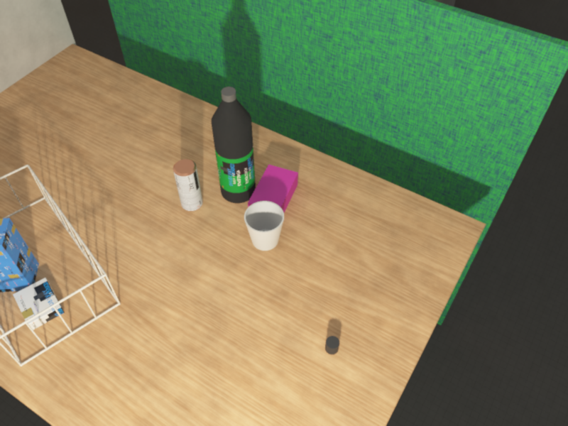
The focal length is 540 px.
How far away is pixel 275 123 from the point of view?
1795mm

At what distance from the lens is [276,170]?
4.418 feet

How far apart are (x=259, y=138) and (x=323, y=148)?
1.084 ft

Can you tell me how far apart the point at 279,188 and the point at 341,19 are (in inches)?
18.20

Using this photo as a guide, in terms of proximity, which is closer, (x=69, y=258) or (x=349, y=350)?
(x=349, y=350)

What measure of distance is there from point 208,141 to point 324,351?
26.27 inches

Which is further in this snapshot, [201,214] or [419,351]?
[201,214]

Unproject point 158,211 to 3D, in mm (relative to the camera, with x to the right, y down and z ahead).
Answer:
(-305, -3, 1325)

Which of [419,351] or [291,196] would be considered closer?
[419,351]

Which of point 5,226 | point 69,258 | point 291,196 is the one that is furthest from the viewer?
point 291,196

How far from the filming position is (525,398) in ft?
6.244

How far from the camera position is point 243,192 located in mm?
1313

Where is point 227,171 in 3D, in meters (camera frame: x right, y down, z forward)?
(-0.130, -0.096, 1.255)

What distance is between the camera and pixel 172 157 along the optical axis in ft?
4.717

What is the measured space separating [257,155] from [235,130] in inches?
11.38

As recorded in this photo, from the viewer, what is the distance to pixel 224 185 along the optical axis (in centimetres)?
130.4

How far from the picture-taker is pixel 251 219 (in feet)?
4.078

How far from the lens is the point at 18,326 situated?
100.3 centimetres

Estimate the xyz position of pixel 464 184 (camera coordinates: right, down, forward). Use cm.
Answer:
(50.7, -7.9, 152.9)

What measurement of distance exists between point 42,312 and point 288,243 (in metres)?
0.537

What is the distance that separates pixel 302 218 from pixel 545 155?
5.985 feet

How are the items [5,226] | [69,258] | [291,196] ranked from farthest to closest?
[291,196], [69,258], [5,226]

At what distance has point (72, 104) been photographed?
1570 mm
